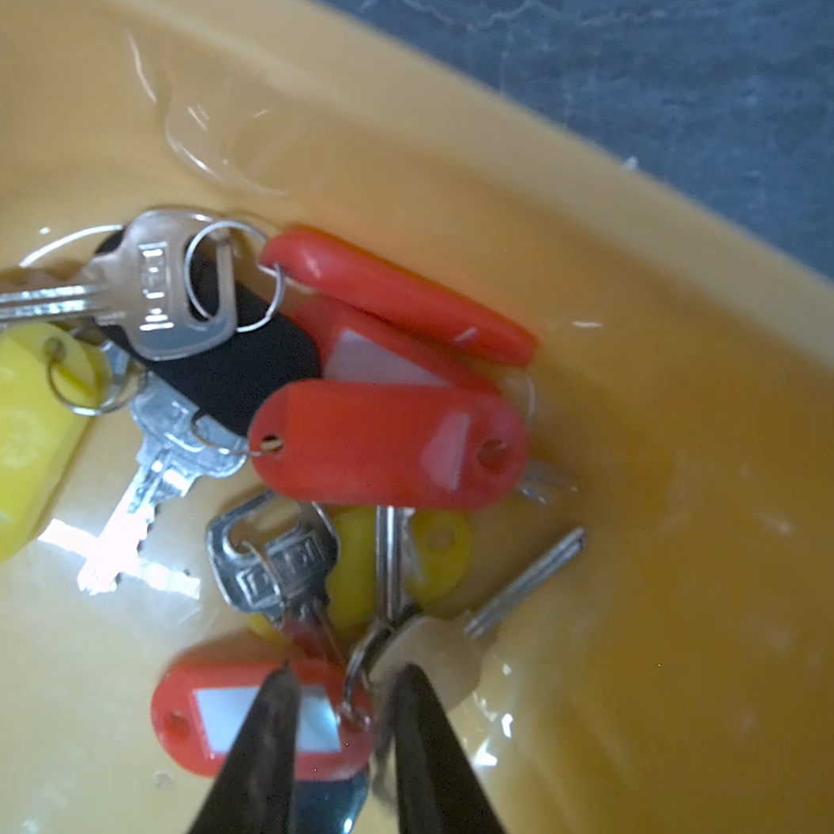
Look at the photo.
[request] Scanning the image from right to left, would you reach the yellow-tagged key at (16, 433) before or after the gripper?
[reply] after
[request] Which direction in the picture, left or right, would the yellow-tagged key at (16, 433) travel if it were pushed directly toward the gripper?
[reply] right
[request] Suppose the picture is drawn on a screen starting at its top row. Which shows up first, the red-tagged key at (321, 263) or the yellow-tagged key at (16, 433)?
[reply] the red-tagged key
